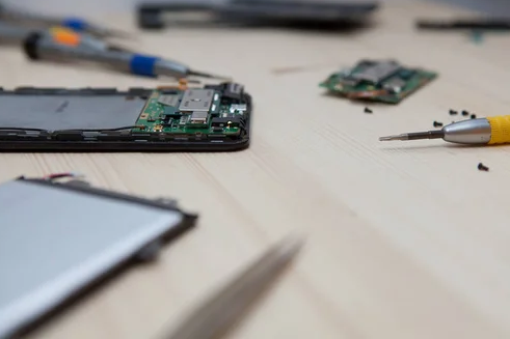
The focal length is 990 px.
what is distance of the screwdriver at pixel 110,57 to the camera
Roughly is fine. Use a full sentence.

From the look of it, the screwdriver at pixel 110,57 is 58cm from the camera.

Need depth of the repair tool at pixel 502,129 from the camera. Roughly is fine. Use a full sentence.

Along the camera's viewing axis, the repair tool at pixel 502,129 is 46cm out.

